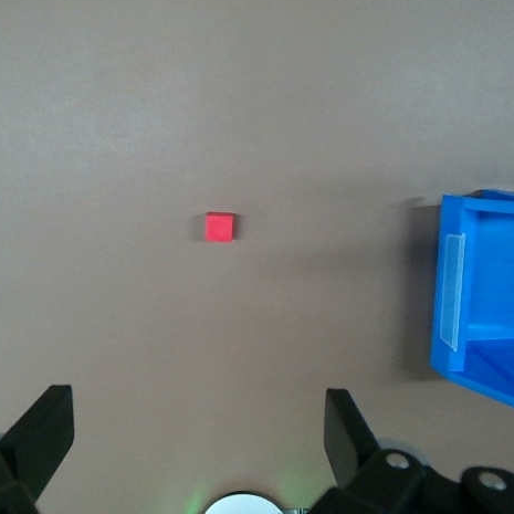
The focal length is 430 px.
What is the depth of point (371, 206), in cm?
57.5
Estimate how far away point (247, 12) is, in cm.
52.2
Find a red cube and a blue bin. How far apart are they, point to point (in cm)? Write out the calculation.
Red cube: pixel (219, 221), depth: about 56.3 cm
Blue bin: pixel (504, 332), depth: about 61.4 cm
Difference across the image: about 43.9 cm
Depth difference = 61.4 - 56.3 = 5.1 cm
Straight-line distance = sqrt(difference across the image^2 + depth difference^2) = sqrt(43.9^2 + 5.1^2) = 44.2 cm
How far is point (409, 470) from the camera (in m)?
0.10
